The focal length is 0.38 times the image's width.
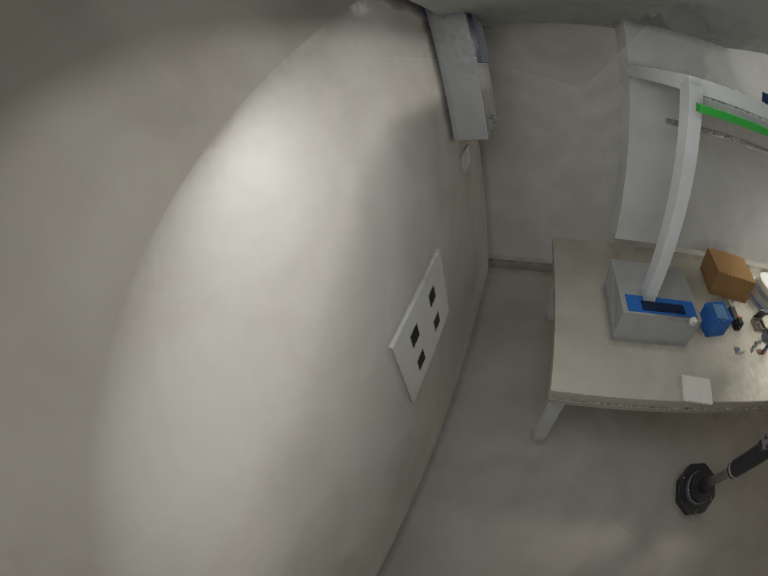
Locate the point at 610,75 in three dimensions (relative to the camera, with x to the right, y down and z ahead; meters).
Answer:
(1.620, -1.520, 1.261)

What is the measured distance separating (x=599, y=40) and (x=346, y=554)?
10.569 ft

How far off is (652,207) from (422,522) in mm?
2385

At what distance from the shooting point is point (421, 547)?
4.019 feet

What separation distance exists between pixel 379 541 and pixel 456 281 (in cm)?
149.6

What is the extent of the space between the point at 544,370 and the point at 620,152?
5.258ft

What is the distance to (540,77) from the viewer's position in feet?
5.075

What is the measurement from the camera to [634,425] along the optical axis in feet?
4.343

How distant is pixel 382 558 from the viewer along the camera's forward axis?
1.169 meters

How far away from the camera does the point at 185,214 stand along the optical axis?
0.327 metres

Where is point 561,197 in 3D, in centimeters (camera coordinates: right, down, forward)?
(151.2, -77.1, 211.4)

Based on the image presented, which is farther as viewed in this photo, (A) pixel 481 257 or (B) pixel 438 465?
(A) pixel 481 257

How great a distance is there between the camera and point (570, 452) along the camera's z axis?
1.395 meters

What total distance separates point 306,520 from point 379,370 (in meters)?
0.508

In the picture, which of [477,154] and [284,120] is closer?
[284,120]

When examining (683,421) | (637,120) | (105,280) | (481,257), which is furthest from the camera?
(481,257)

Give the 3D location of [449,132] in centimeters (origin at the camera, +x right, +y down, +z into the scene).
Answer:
(34.0, -80.8, 135.9)

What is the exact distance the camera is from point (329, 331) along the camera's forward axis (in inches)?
25.60

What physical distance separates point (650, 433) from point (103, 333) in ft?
8.278

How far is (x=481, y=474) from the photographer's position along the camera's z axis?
1492mm

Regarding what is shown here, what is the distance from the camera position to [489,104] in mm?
1372

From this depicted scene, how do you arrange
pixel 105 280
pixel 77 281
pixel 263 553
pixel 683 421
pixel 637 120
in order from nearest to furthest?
pixel 77 281 → pixel 105 280 → pixel 263 553 → pixel 637 120 → pixel 683 421

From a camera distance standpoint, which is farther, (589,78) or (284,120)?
(589,78)
